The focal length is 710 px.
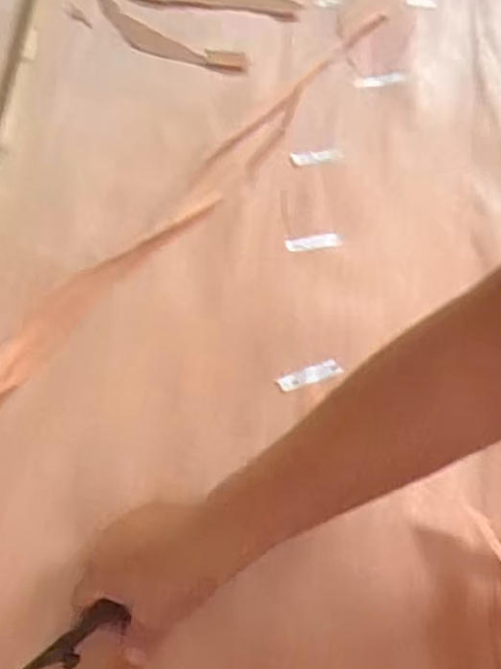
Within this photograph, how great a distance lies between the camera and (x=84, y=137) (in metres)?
0.706

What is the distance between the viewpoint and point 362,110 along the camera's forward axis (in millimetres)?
726

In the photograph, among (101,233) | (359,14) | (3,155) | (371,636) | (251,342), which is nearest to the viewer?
(371,636)

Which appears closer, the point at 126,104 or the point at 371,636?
the point at 371,636

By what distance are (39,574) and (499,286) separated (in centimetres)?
33.9

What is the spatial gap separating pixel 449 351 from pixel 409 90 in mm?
458

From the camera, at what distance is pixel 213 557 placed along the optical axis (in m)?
0.385

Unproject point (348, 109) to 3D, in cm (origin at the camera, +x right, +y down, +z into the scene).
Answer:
(9.9, -22.3, 72.8)

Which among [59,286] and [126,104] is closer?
[59,286]

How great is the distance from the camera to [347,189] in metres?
0.650

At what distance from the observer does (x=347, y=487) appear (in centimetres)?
37.4

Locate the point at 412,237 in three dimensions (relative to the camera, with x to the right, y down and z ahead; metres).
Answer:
(0.140, -0.082, 0.616)

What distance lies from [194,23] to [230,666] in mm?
666

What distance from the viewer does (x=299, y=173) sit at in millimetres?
663

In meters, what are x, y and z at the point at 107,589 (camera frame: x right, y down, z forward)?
(-0.082, 0.147, 0.406)

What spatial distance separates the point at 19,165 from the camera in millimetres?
697

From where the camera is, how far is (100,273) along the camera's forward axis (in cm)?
60.3

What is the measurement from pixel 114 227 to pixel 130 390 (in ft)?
0.569

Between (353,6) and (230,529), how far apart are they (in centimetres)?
64.3

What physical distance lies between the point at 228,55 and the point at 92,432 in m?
0.456

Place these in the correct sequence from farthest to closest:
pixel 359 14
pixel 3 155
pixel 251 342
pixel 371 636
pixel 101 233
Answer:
pixel 359 14 → pixel 3 155 → pixel 101 233 → pixel 251 342 → pixel 371 636

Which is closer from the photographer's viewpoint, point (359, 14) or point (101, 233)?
point (101, 233)

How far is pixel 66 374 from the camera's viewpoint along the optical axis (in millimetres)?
540
